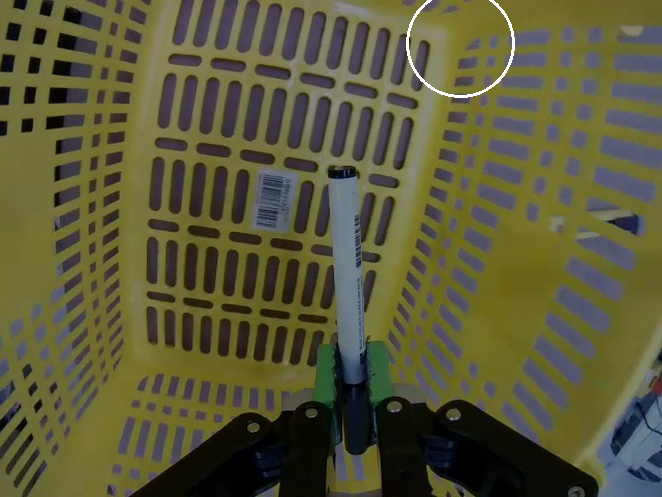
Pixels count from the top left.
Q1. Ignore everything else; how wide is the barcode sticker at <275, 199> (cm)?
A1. 2.4 cm

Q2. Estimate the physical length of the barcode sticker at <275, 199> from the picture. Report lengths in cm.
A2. 3.9 cm

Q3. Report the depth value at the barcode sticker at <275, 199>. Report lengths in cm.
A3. 23.4 cm

